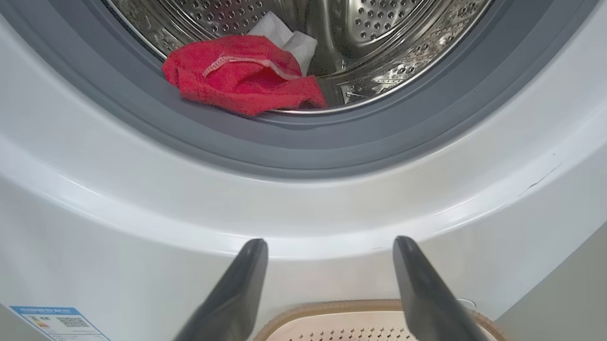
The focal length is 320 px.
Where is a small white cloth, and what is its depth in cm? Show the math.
Pixel: (295, 41)
Opposite edges: (260, 20), (311, 59)
Size in pixels = sqrt((311 - 260)^2 + (59 - 20)^2) = 64 px
Real size ≈ 8.4 cm
Distance from the camera = focal length * real size / size in pixels = 320 * 8.4 / 64 = 42.0 cm
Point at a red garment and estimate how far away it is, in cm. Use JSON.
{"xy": [232, 73], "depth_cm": 25.9}
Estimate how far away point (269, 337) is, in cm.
32.8
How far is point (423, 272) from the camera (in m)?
0.08
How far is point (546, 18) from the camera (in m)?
0.17
